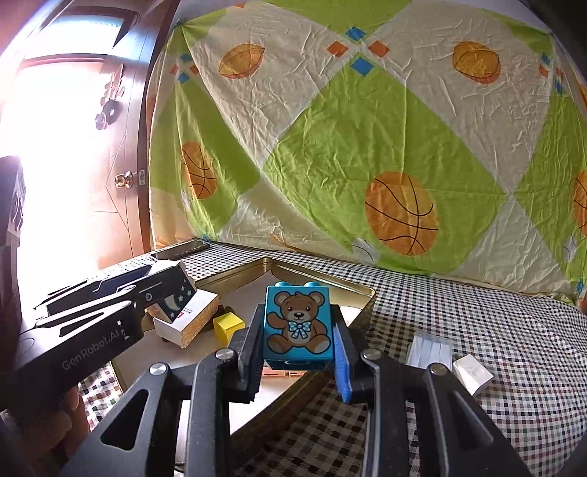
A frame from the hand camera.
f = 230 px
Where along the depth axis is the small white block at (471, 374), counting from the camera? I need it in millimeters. 154mm.
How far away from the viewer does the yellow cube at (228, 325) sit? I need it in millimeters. 226mm.
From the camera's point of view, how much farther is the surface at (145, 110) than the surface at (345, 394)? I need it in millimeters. 473mm.
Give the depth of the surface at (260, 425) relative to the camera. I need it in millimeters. 112mm.
